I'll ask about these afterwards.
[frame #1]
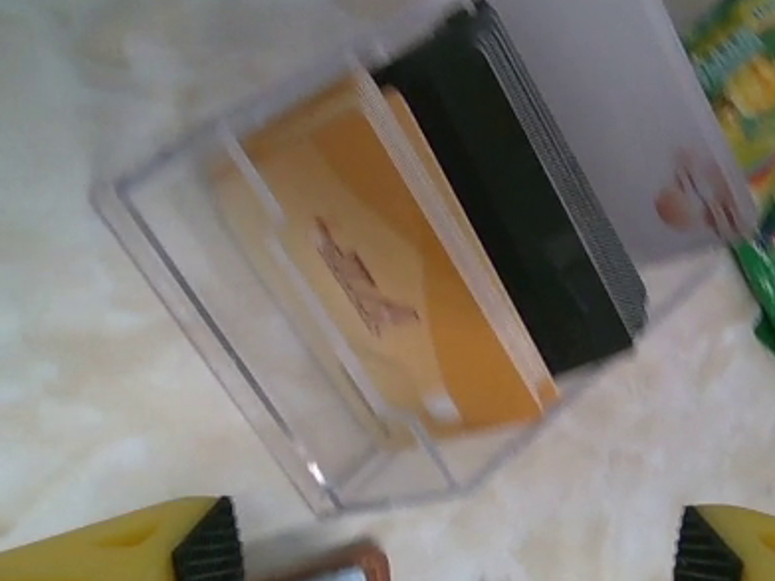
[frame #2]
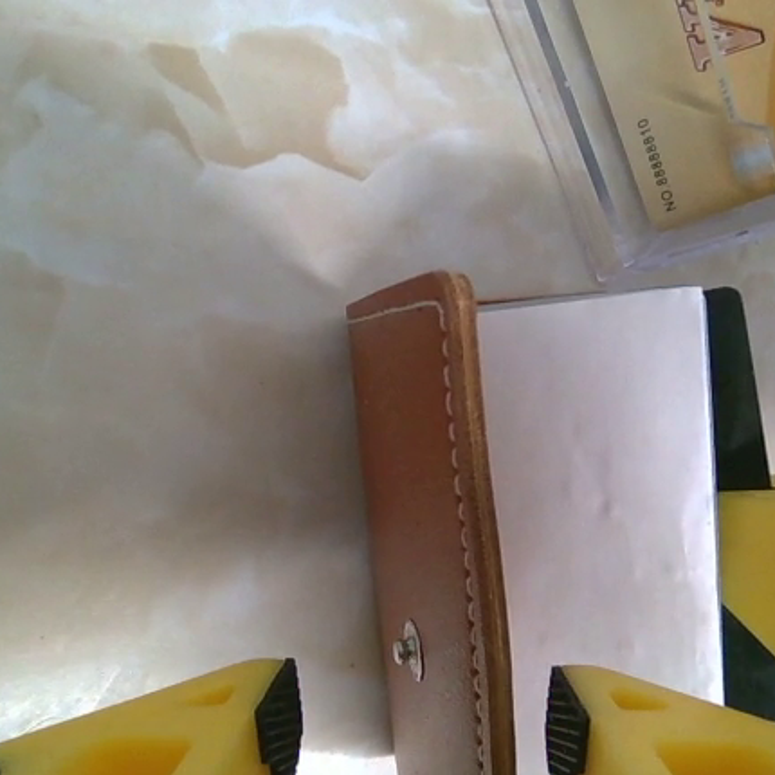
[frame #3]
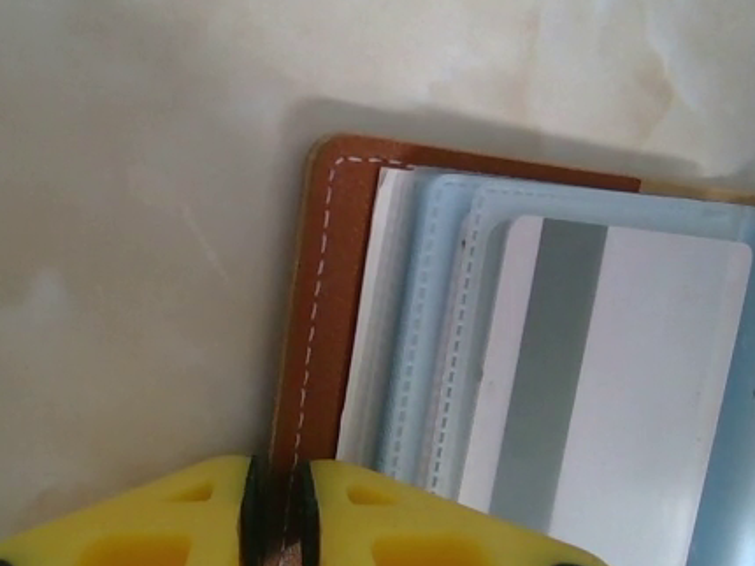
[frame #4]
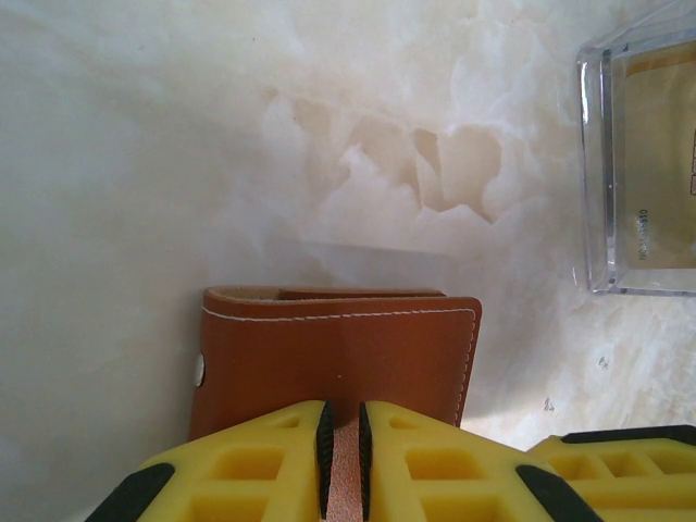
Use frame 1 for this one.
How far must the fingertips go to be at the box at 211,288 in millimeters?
126 millimeters
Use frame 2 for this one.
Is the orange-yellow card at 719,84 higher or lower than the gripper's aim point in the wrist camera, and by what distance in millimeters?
up 74 millimeters
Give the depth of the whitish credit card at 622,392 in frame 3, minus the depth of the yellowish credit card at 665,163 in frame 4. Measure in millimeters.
-59 millimeters
